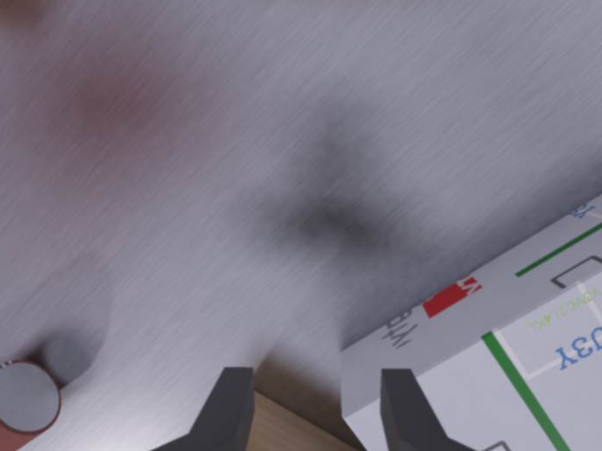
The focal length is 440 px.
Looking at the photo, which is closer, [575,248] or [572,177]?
[575,248]

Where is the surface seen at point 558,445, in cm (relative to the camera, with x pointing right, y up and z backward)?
(8.1, -6.9, -13.8)

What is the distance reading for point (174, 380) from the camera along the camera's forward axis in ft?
0.635

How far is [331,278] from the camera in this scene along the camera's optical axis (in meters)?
0.179

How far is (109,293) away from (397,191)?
0.128m

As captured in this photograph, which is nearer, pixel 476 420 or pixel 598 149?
pixel 476 420

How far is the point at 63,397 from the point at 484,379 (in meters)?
0.179

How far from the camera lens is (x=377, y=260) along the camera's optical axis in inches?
6.94

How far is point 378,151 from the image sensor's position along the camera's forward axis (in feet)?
0.551

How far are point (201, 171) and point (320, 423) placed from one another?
0.393ft

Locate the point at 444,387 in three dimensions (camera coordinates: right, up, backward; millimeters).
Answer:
(45, -51, -137)

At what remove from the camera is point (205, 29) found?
164mm

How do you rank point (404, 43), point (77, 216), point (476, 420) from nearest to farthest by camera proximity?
point (476, 420) → point (404, 43) → point (77, 216)

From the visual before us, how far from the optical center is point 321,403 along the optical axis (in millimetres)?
191

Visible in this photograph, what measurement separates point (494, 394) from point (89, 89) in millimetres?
180

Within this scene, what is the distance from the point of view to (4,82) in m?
0.173

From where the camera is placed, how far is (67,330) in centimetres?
19.3
